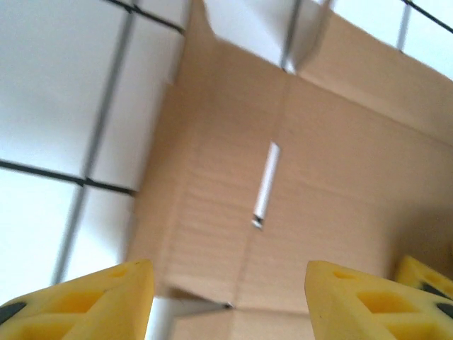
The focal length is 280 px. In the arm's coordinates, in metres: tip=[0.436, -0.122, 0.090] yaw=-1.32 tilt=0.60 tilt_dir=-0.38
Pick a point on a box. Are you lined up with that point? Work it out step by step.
Box: at (359, 124)
Where the gripper would land if lowered straight down: (178, 229)
Gap right in the picture ~ 0.139 m
Gap up in the picture ~ 0.072 m
Picture right, in the arm's axes = (cos(yaw), sin(yaw)) = (cos(-1.32), sin(-1.32)) = (0.248, -0.969)
Picture up, in the arm's axes = (-sin(yaw), cos(yaw)) = (0.969, 0.248)
Move = gap right * picture right + gap up * picture up = 0.139 * (0.248, -0.969) + 0.072 * (0.969, 0.248) = (0.104, -0.117) m
Goal = tip + move = (0.436, -0.122) + (0.104, -0.117) = (0.540, -0.239) m
Length of the move = sqrt(0.104**2 + (-0.117)**2) = 0.157 m
Lined up (within 0.02 m)? 0.157 >= 0.02, so no
